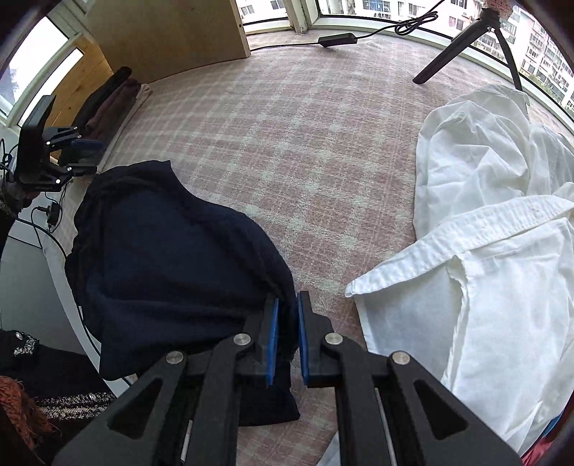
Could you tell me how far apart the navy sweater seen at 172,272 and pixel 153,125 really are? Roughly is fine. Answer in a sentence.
My estimate is 34 centimeters.
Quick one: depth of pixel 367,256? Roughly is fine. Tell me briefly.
18 centimeters, roughly.
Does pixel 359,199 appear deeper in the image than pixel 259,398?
Yes.
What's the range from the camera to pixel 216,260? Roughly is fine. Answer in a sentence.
It's roughly 17 centimeters from the lens.
